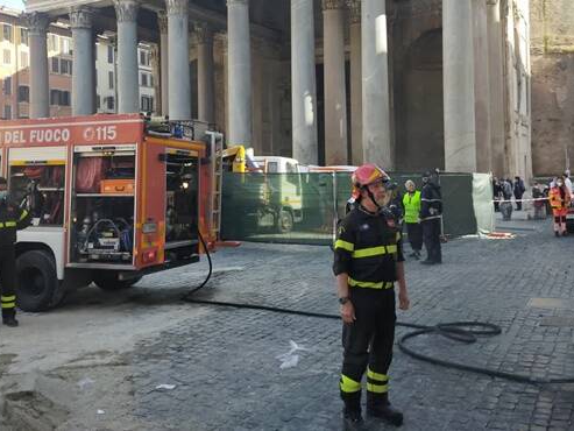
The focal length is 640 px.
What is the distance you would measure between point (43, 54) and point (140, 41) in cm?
874

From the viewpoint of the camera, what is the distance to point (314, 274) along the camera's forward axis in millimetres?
11441

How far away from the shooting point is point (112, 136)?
8.32m

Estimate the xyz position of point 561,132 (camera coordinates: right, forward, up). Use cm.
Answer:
(1717, 3958, 520)

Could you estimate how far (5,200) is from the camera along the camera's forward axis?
7.54 meters

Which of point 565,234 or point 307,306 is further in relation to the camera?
point 565,234

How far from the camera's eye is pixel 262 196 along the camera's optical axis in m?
16.1

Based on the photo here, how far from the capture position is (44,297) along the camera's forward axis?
8517mm

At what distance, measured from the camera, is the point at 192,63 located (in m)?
39.3

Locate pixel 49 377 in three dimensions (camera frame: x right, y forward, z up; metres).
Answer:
(-2.09, 5.63, -1.43)

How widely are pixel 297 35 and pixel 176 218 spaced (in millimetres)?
16286

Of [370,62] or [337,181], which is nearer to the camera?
[337,181]

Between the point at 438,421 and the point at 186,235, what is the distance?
6095mm

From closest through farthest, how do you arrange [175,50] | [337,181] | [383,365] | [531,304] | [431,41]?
[383,365]
[531,304]
[337,181]
[175,50]
[431,41]

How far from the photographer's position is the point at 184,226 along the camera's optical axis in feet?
32.3

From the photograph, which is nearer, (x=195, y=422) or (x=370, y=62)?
(x=195, y=422)

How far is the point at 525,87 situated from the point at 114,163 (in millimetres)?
33855

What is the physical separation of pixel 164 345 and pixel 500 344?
3.46 m

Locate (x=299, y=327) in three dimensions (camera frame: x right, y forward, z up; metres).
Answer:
(0.15, 7.32, -1.29)

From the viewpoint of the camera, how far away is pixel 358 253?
4382mm

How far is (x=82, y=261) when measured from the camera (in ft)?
28.1

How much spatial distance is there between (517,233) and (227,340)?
1416cm

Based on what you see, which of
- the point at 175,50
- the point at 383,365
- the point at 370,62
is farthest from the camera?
the point at 175,50
